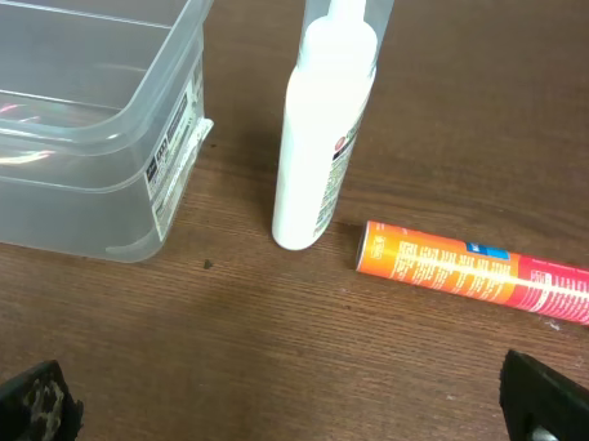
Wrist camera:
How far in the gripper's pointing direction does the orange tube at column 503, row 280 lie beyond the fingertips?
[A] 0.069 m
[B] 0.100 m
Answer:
[B] 0.100 m
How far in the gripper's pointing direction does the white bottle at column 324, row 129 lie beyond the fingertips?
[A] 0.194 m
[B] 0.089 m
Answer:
[B] 0.089 m
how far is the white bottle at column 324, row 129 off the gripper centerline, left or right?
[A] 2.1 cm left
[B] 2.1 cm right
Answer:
[B] 2.1 cm right
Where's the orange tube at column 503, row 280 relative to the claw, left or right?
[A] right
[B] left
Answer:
[A] right
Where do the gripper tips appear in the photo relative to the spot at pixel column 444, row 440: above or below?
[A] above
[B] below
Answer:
[A] above
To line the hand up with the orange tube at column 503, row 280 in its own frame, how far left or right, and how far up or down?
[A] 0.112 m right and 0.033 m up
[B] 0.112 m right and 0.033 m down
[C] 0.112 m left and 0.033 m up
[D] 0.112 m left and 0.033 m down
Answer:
[B] 0.112 m right and 0.033 m down
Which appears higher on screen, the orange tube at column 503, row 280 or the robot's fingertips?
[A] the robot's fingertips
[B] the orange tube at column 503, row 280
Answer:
[B] the orange tube at column 503, row 280
